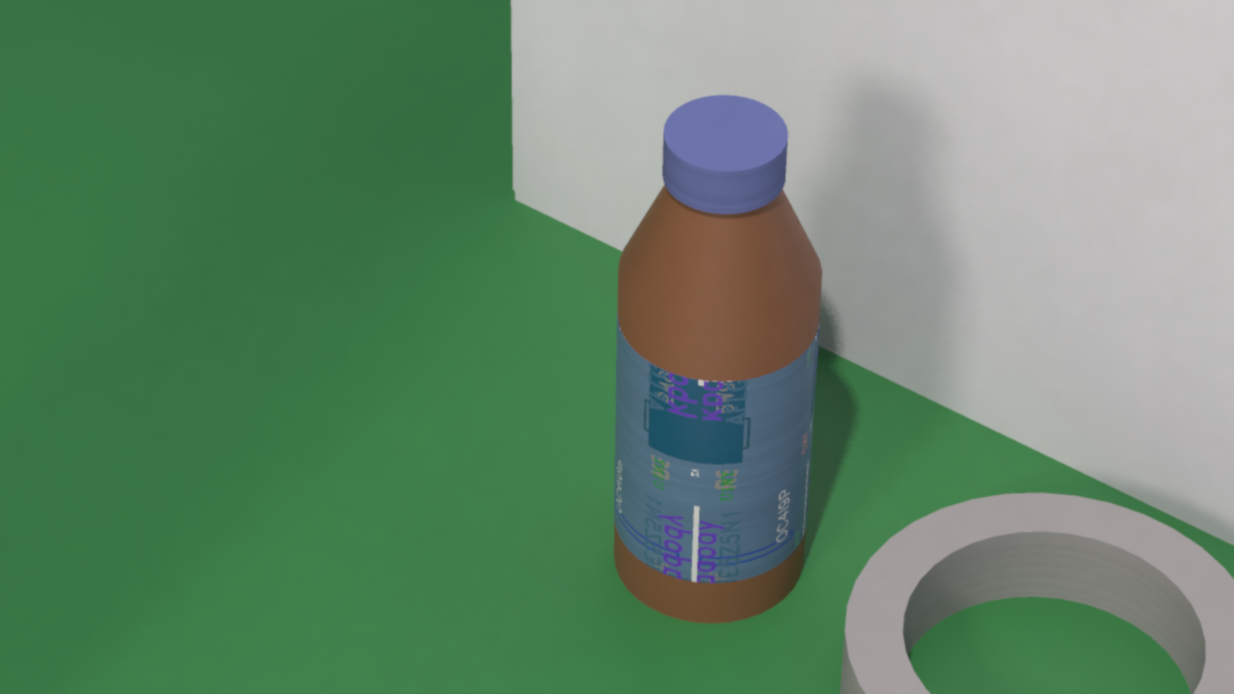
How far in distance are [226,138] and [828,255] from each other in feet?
0.670

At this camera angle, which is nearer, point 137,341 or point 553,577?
point 553,577

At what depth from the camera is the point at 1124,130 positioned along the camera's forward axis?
88.6cm

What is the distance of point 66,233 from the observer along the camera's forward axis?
103.5cm

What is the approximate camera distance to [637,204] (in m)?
1.016

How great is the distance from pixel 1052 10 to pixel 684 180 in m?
0.110

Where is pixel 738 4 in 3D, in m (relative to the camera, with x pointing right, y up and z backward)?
(0.033, 0.092, -0.946)

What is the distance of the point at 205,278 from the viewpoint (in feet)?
3.348

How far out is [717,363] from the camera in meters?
0.858

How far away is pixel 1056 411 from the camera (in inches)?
37.64

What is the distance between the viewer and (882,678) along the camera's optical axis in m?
0.871

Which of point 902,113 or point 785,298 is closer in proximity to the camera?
point 785,298

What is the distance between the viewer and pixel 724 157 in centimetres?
83.6

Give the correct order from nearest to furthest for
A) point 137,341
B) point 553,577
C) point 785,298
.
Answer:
point 785,298 < point 553,577 < point 137,341

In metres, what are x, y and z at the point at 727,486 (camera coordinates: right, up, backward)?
(0.028, -0.035, -0.885)

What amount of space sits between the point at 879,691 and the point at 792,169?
169mm

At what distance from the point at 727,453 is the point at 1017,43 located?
0.421ft

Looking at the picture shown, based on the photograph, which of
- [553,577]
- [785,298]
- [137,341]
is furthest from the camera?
[137,341]

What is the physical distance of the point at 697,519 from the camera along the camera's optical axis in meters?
0.893

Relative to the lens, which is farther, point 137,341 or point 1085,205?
point 137,341

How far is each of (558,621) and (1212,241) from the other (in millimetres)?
195

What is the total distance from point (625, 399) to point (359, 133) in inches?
8.59

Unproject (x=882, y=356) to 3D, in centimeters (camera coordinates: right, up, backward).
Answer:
(7.5, -0.3, -98.7)
